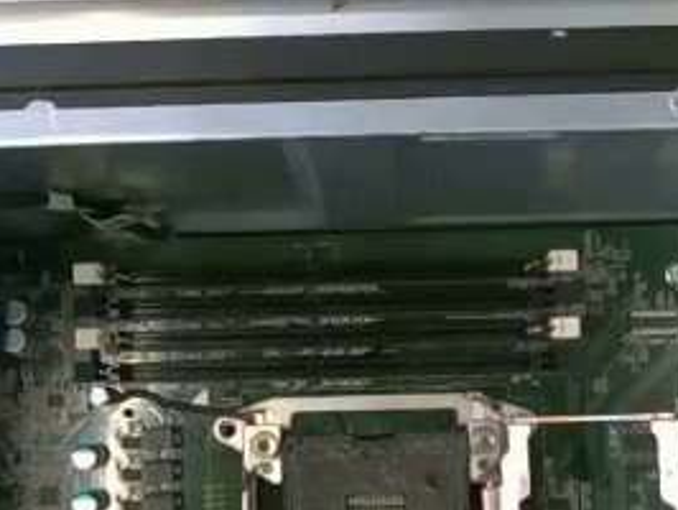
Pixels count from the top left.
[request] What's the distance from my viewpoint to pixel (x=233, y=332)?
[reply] 0.326 metres
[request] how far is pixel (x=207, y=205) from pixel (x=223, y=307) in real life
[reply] 0.035 metres
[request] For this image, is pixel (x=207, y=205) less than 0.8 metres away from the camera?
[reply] yes
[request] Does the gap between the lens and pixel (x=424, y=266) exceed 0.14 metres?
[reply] yes
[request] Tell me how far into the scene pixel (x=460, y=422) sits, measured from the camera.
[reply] 0.318 metres
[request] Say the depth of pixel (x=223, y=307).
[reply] 0.327 metres
